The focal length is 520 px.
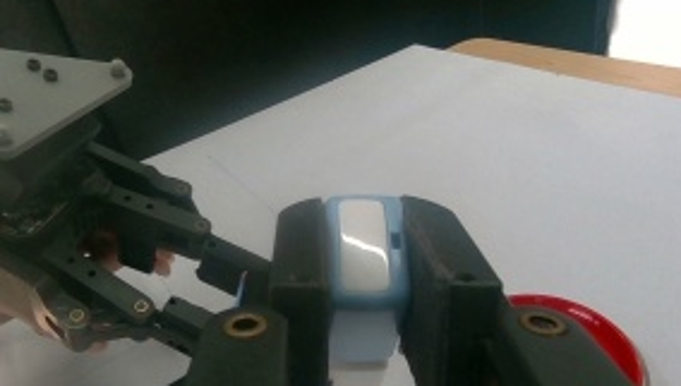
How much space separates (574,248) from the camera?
290 mm

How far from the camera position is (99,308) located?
183 mm

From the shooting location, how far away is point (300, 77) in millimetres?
1308

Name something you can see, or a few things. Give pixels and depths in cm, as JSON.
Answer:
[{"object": "small white-and-blue container", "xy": [363, 274], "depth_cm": 8.8}]

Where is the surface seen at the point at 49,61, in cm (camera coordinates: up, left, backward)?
(4.6, 10.1, -17.6)

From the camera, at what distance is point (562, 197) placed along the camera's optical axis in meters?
0.331

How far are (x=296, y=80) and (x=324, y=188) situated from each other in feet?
3.129

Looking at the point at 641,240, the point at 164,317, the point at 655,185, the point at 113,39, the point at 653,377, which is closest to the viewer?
the point at 164,317

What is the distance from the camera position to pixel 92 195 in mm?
205

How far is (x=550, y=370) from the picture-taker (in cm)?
6.2

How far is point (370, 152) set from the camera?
429mm

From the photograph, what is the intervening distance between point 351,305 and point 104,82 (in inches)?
5.48

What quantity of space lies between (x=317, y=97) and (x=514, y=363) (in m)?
0.503

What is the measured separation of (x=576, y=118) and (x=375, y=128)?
16.1 centimetres

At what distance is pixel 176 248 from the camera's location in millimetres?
221

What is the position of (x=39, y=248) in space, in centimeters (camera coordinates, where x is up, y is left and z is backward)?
(-2.1, 11.2, -18.7)

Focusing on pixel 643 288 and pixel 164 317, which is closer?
pixel 164 317

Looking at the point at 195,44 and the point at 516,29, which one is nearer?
the point at 195,44
